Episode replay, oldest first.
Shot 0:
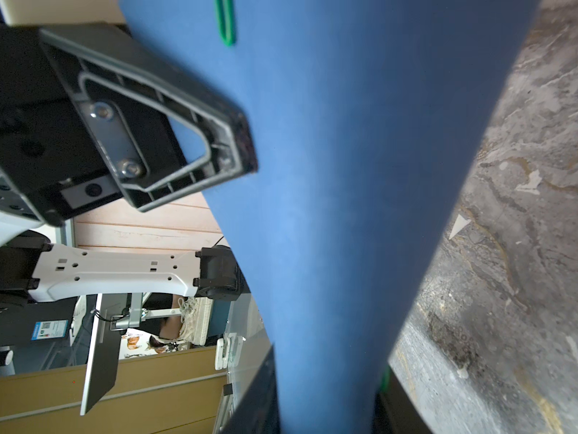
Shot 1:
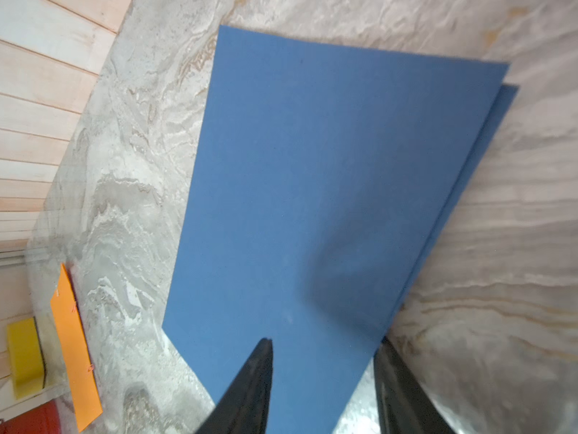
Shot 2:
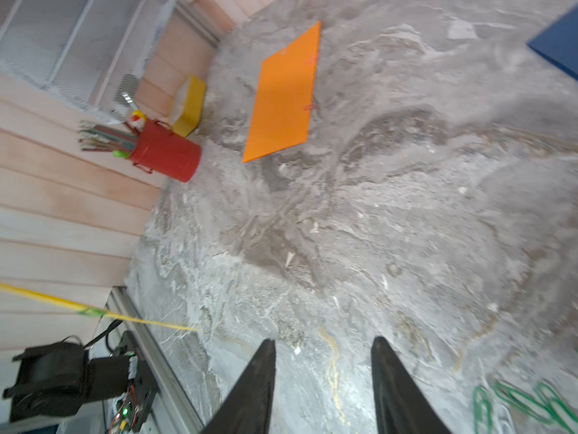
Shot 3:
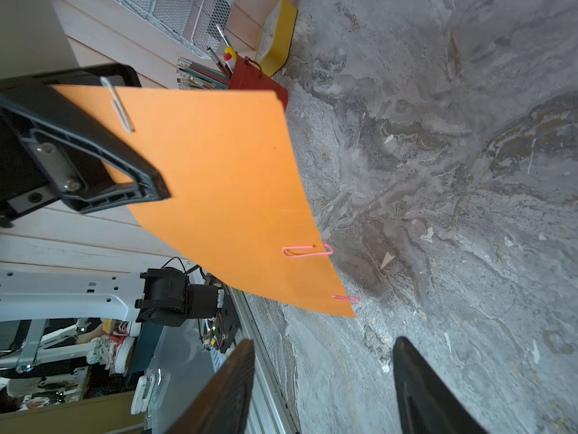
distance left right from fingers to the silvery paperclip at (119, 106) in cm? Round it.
left 9 centimeters

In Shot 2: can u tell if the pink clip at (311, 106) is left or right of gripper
left

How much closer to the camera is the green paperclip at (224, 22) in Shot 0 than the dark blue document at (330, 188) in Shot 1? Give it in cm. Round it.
5 centimeters

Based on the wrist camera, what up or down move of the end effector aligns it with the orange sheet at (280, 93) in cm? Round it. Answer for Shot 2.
up 7 centimeters

